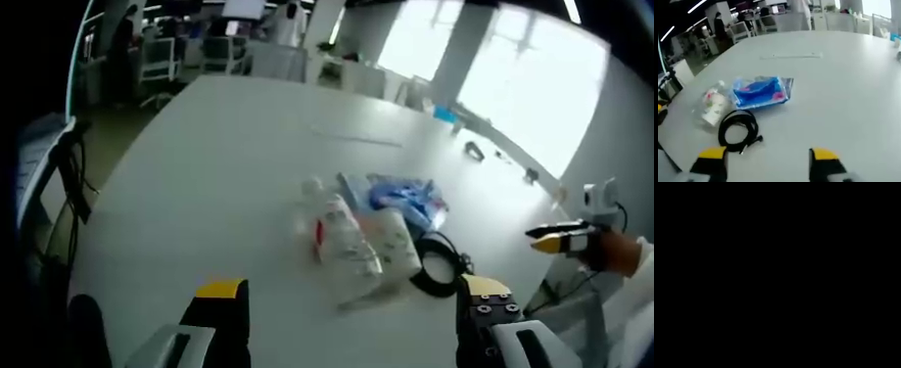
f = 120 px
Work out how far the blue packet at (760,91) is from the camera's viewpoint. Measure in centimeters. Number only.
30.2
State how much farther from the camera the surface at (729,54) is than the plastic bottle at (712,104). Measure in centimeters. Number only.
53.0
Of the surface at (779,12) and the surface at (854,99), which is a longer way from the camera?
surface at (779,12)
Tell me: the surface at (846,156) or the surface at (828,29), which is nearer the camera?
surface at (846,156)
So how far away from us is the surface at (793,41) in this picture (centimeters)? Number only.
72.0
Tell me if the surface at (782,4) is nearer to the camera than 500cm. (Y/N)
Y
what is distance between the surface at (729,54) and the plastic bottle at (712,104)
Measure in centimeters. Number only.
64.9
